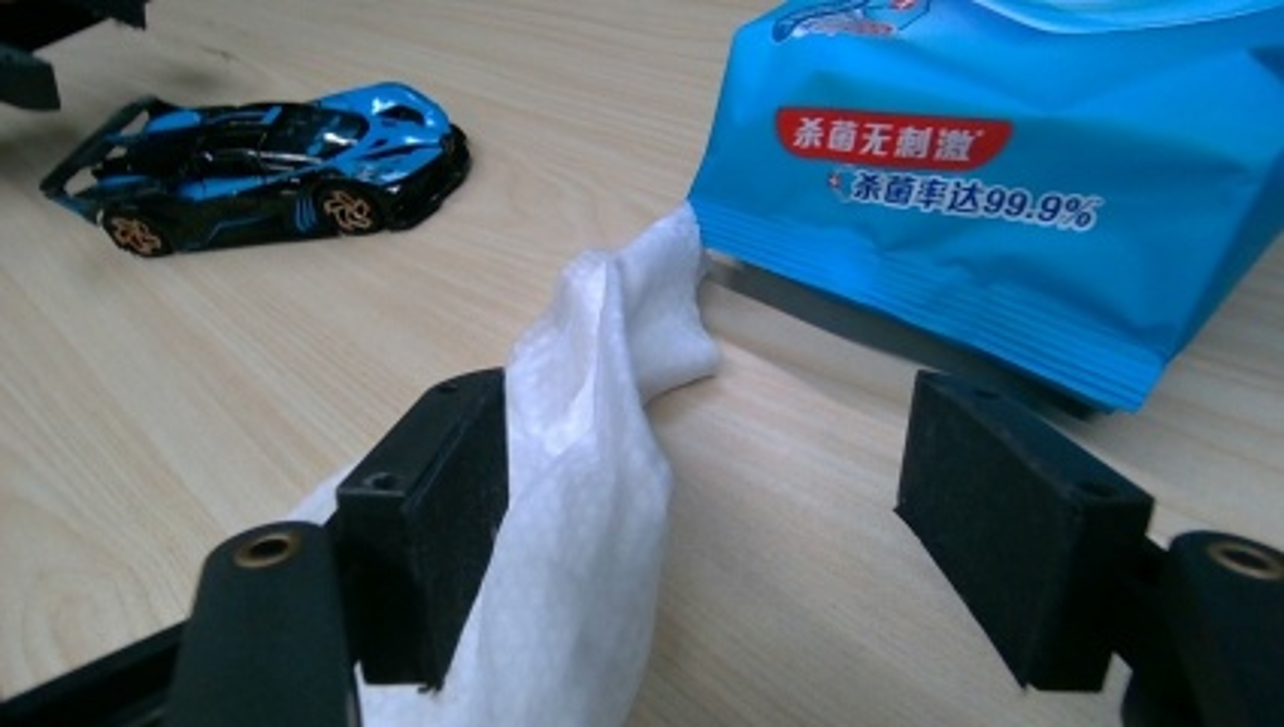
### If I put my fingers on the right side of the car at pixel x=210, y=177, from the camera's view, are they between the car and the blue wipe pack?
yes

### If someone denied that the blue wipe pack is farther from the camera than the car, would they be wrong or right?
right

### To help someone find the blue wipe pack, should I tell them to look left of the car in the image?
no

